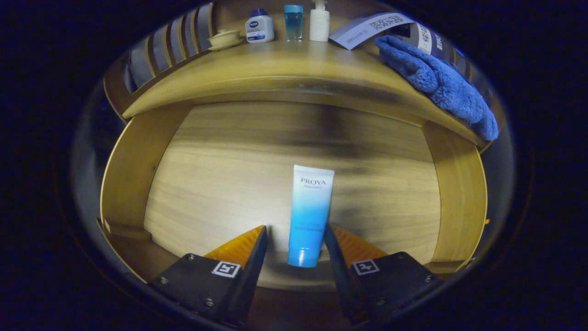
**Question:** Tell me how far into the scene point column 299, row 112 sits, measured from the camera.
(a) 148 millimetres
(b) 222 millimetres
**Answer:** (b)

**Question:** Measure how far point column 336, row 68 and point column 329, row 282 are from each other.
(a) 391 millimetres
(b) 260 millimetres
**Answer:** (b)

**Question:** So is point column 409, row 123 further from the camera than 500 millimetres, would you say?
(a) No
(b) Yes
**Answer:** (a)

**Question:** Which is farther away in this picture, point column 360, row 123 or point column 336, row 68?
(a) point column 360, row 123
(b) point column 336, row 68
**Answer:** (a)

